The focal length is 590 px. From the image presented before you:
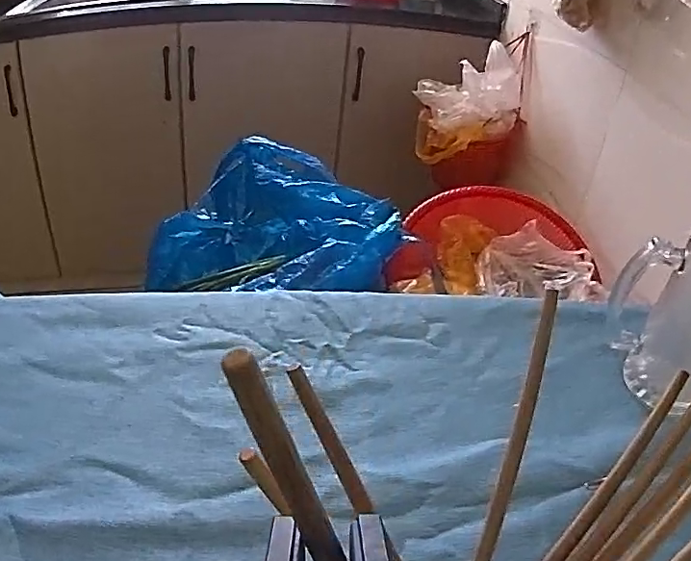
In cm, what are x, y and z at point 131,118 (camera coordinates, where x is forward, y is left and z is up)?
(125.7, 47.8, 38.2)

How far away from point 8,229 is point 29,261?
0.378ft

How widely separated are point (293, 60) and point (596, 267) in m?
0.778

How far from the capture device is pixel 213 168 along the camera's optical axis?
137.3 centimetres

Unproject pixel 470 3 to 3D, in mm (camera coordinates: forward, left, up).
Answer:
(1353, -310, 706)

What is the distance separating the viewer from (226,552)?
0.315 meters

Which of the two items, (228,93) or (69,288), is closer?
(228,93)

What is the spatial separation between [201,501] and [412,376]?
0.188 metres

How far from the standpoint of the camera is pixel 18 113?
1186mm

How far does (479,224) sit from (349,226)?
316 millimetres

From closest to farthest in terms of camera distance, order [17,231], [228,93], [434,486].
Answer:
[434,486] < [228,93] < [17,231]

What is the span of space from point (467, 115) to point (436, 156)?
0.340 ft

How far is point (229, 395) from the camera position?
411 mm

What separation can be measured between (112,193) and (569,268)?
1.059 meters

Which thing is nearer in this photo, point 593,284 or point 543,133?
point 593,284

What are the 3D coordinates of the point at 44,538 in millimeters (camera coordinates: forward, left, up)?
(301, 184, -150)

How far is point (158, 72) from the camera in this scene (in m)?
1.205

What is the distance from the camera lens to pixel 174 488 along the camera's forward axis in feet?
1.129

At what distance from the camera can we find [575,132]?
0.976 meters

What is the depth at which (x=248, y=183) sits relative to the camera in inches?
33.27

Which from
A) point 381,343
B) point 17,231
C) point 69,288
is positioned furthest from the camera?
point 69,288

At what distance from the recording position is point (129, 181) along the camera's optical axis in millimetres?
1355

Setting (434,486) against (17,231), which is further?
(17,231)
